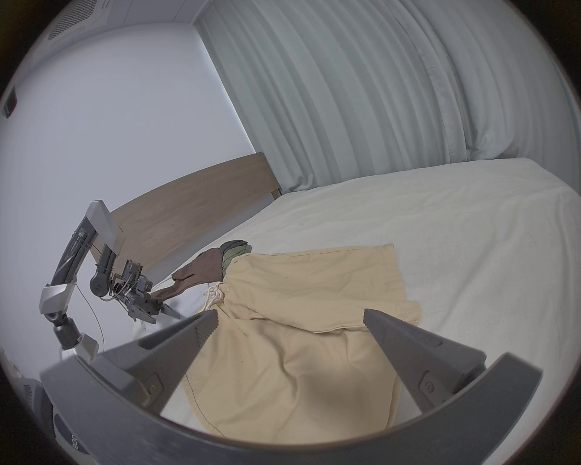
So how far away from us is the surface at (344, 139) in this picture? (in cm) 97.0
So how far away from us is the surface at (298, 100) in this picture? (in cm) 96.7
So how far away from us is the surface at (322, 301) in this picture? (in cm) 20.3
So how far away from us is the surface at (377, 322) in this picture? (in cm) 7.3
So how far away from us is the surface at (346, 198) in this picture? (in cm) 74.6
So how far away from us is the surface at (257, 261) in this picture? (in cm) 44.5
